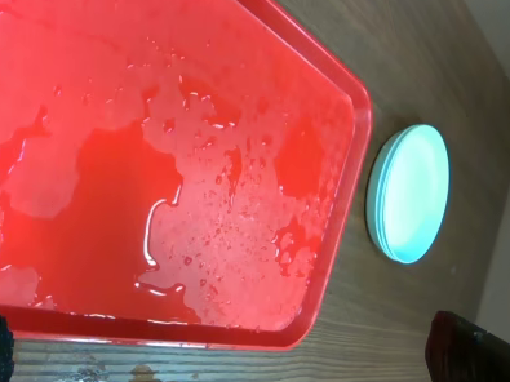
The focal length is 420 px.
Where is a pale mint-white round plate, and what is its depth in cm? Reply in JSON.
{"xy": [408, 185], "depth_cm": 56.9}
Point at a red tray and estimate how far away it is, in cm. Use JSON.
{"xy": [116, 177], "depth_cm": 30.1}
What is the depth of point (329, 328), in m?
0.512
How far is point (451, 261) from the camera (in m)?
0.731
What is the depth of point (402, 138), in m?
0.510
